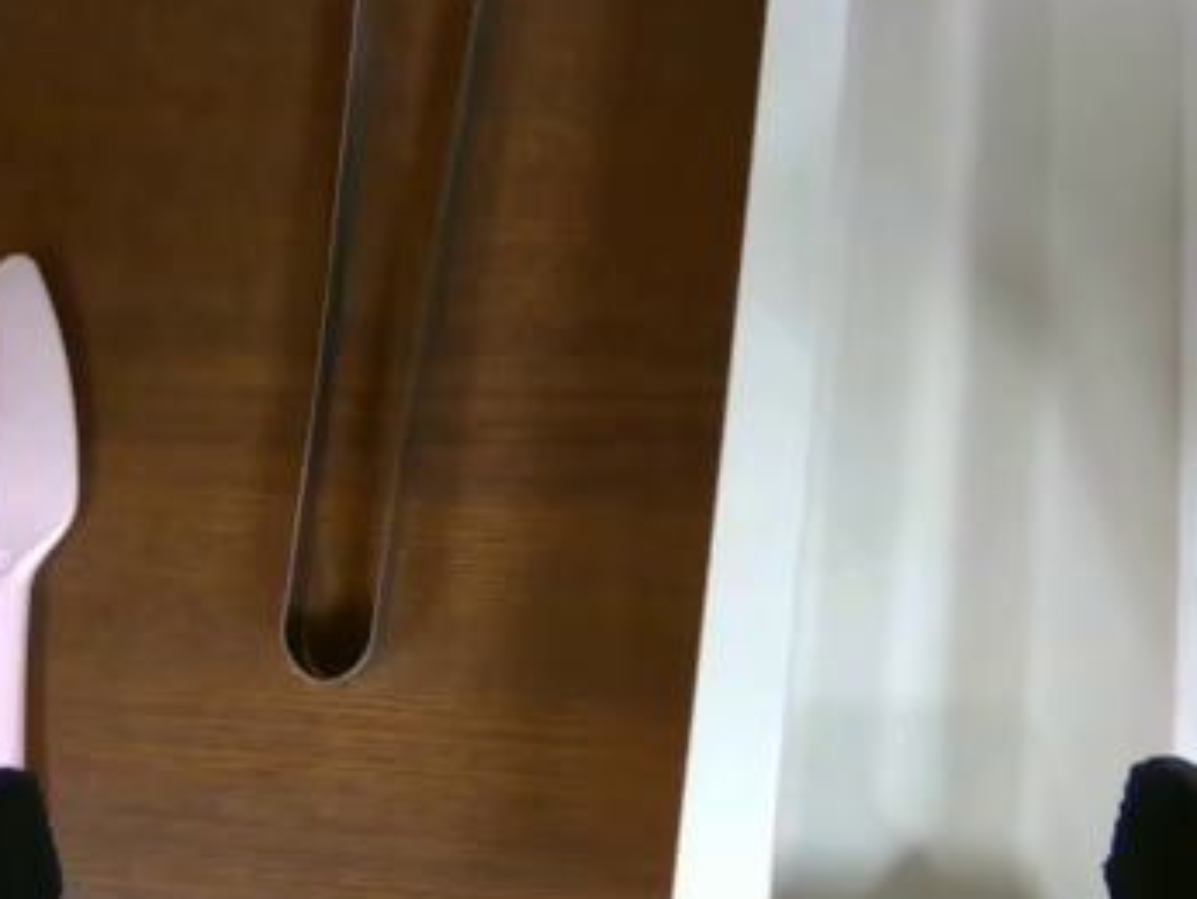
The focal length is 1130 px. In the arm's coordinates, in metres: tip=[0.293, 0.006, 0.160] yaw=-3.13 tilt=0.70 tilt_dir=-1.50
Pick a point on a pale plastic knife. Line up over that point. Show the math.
Pale plastic knife: pixel (8, 530)
Spot straight below the gripper: (616, 751)
Gap right in the image ~ -0.148 m
Gap up in the image ~ 0.049 m
Image right, in the arm's axes = (cos(yaw), sin(yaw)) = (cos(-3.13), sin(-3.13)) = (-1.000, -0.012)
Image up, in the arm's axes = (-sin(yaw), cos(yaw)) = (0.012, -1.000)
Move = gap right * image right + gap up * image up = -0.148 * (-1.000, -0.012) + 0.049 * (0.012, -1.000) = (0.149, -0.047) m
Goal = tip + move = (0.293, 0.006) + (0.149, -0.047) = (0.442, -0.041) m
Distance to move = sqrt(0.149**2 + (-0.047)**2) = 0.156 m
Lined up before the move (within 0.02 m)? 0.156 >= 0.02, so no
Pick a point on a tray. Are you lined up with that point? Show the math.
Tray: pixel (1039, 323)
Spot straight below the gripper: (616, 751)
Gap right in the image ~ 0.104 m
Gap up in the image ~ 0.103 m
Image right, in the arm's axes = (cos(yaw), sin(yaw)) = (cos(-3.13), sin(-3.13)) = (-1.000, -0.012)
Image up, in the arm's axes = (-sin(yaw), cos(yaw)) = (0.012, -1.000)
Move = gap right * image right + gap up * image up = 0.104 * (-1.000, -0.012) + 0.103 * (0.012, -1.000) = (-0.103, -0.104) m
Goal = tip + move = (0.293, 0.006) + (-0.103, -0.104) = (0.190, -0.098) m
Distance to move = sqrt((-0.103)**2 + (-0.104)**2) = 0.146 m
Lined up (within 0.02 m)? 0.146 >= 0.02, so no
